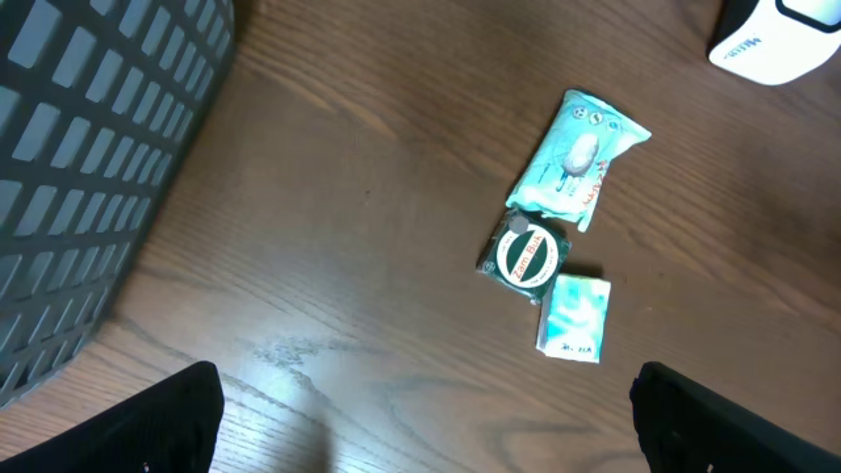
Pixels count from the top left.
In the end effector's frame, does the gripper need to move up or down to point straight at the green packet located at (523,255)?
down
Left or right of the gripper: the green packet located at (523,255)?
right
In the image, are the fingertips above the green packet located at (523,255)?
no
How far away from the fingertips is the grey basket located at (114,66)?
0.23 metres
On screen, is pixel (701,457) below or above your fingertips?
below
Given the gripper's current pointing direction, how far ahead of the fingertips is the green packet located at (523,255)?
0.26 metres
